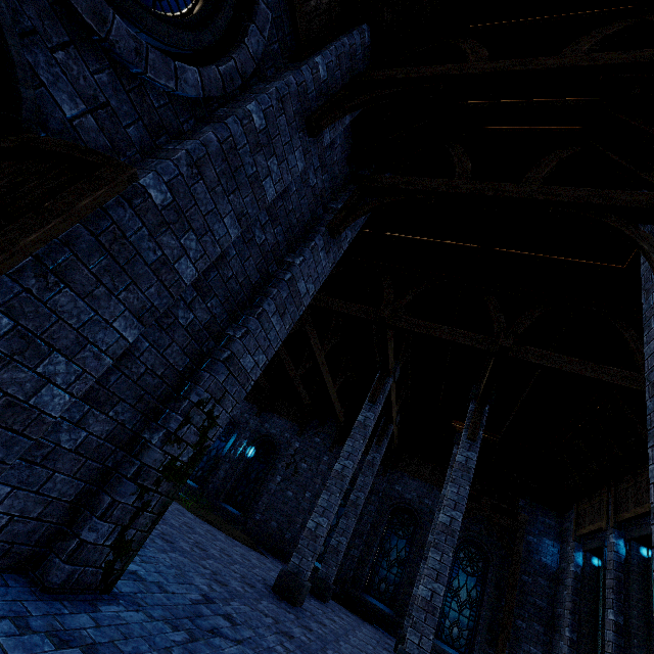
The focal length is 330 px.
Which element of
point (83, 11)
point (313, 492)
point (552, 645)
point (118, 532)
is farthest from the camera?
point (313, 492)

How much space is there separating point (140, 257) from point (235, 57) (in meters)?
2.36

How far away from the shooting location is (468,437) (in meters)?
9.26

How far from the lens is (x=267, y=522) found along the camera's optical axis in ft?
52.5

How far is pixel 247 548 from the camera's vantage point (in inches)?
496

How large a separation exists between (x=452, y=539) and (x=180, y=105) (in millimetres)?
9864

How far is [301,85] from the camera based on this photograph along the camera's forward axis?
3.96 m

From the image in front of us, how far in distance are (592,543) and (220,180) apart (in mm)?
15556

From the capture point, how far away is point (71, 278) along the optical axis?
2.33m

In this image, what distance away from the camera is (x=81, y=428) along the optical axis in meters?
2.96

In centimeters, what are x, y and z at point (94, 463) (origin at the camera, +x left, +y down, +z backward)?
(225, 132, -316)

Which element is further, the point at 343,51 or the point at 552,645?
the point at 552,645

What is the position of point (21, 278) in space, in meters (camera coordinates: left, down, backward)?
(1.95, -0.31, -2.10)

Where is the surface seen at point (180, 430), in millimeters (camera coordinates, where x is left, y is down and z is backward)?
(1636, 1157, -3648)

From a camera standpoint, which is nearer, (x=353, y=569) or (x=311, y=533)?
(x=311, y=533)

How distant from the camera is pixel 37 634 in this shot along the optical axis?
2.30 metres

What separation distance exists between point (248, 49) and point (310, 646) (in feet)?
28.6

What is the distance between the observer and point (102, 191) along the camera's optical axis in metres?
2.06

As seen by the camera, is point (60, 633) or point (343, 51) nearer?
point (60, 633)

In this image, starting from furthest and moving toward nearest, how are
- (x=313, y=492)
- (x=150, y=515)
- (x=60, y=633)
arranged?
(x=313, y=492), (x=150, y=515), (x=60, y=633)

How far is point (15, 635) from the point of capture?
7.15 feet

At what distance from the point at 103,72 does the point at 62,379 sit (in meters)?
2.37

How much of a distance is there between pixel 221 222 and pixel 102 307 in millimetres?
1414
